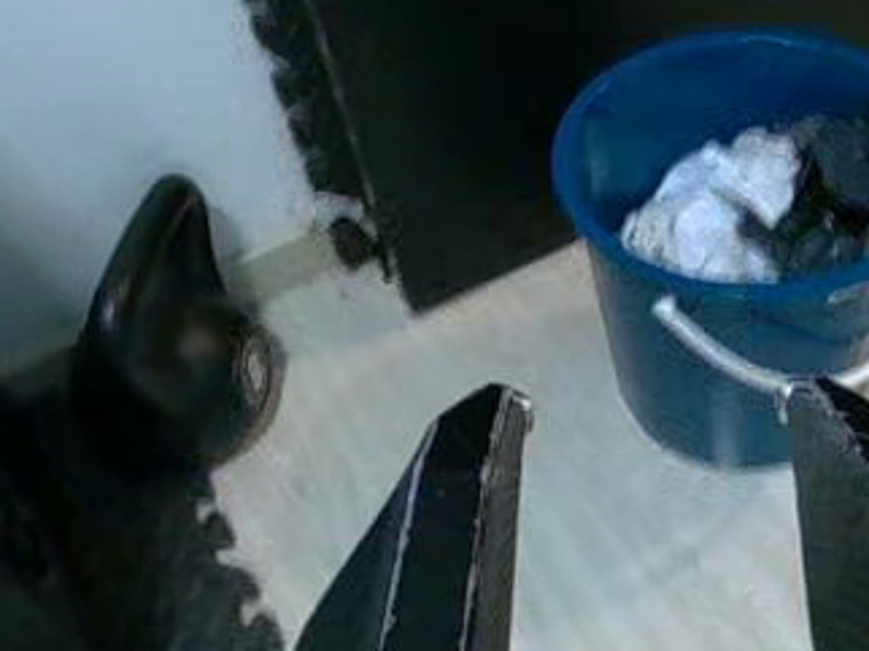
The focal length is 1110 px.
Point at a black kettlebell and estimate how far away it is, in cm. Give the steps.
Pixel: (168, 322)
Endpoints: (71, 380), (235, 298)
Size in the image = √((235 - 71)² + (380 - 298)²) = 183 px
Actual size ≈ 16.0 cm
Depth = focal length · actual size / size in the image = 1110 · 16.0 / 183 = 97.0 cm
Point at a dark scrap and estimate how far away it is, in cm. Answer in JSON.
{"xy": [864, 163], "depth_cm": 87.3}
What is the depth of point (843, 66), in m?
0.92
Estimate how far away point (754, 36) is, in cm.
93.8
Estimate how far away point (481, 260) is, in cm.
111.6
